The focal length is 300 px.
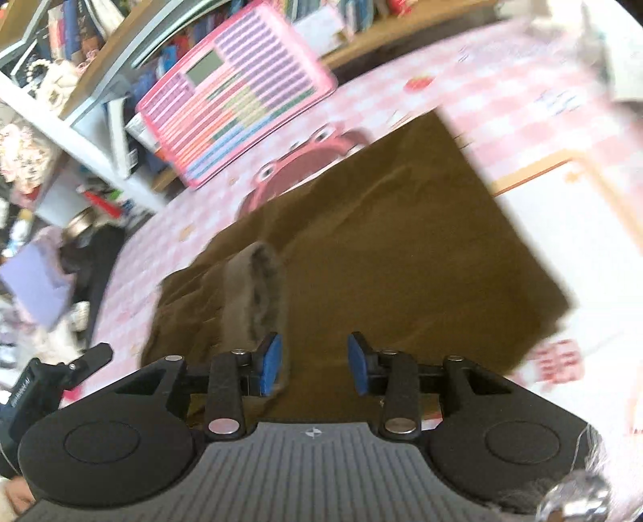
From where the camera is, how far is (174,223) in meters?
0.512

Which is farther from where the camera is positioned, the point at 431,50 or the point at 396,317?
the point at 431,50

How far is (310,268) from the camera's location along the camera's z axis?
9.67 inches

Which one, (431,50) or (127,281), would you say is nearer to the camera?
(431,50)

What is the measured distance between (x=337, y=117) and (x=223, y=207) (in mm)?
205

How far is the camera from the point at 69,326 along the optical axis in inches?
22.34

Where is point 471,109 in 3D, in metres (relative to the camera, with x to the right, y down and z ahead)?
(0.162, -0.160, 0.240)

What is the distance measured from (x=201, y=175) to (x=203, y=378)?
1.608 ft

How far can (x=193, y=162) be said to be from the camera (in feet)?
1.606

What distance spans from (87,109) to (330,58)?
1.771ft

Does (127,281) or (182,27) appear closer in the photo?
(182,27)

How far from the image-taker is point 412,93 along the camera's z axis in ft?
0.996

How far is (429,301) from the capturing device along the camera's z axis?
0.586ft

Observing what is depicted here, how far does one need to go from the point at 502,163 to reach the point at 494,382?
0.201 meters

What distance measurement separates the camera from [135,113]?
466 millimetres

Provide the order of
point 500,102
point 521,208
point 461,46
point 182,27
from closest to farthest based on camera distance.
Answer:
point 521,208 < point 500,102 < point 461,46 < point 182,27

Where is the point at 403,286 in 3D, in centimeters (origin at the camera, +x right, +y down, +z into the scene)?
(6.2, 1.2, 19.5)

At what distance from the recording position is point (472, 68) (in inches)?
10.48

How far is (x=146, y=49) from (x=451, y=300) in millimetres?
588

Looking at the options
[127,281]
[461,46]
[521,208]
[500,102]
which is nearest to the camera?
[521,208]

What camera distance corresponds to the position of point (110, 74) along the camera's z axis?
0.436 metres

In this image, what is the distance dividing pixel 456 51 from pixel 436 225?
312mm

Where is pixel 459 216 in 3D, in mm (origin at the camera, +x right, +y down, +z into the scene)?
(104, -36, 190)
